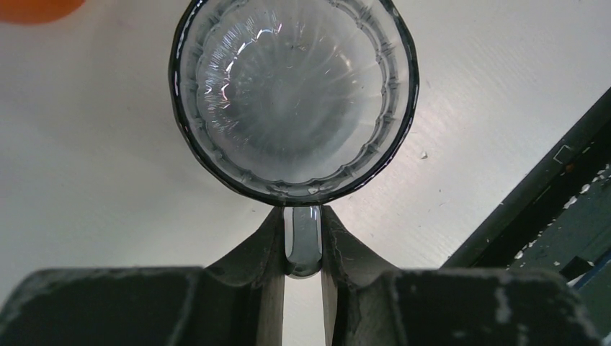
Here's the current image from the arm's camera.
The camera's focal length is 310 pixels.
**Question:** Taking the spot at pixel (x=19, y=65) as the closer one, how much farther is the spot at pixel (x=399, y=261)?
A: 0.6 cm B: 2.7 cm C: 5.6 cm D: 1.3 cm
**Answer:** C

**Question:** If you measured from the camera, would the spot at pixel (x=97, y=20) or the spot at pixel (x=566, y=89) be closer?
A: the spot at pixel (x=97, y=20) B: the spot at pixel (x=566, y=89)
**Answer:** A

**Question:** The spot at pixel (x=84, y=175) is how far from the camera?
A: 10.5 cm B: 18.7 cm
**Answer:** B

**Question:** i need the depth for the spot at pixel (x=104, y=197)
A: 9.7 cm B: 37.9 cm C: 4.9 cm D: 19.2 cm
**Answer:** D

**Question:** distance from the spot at pixel (x=104, y=197) to the spot at pixel (x=19, y=65)?
A: 18.2 cm B: 8.4 cm
**Answer:** B

**Question:** does the spot at pixel (x=424, y=172) exceed 45 cm in distance from the camera
A: Yes B: No
**Answer:** B

**Question:** Say how far the spot at pixel (x=399, y=261) is from the spot at pixel (x=566, y=89).
A: 5.5 cm B: 16.3 cm C: 27.9 cm D: 9.5 cm
**Answer:** B

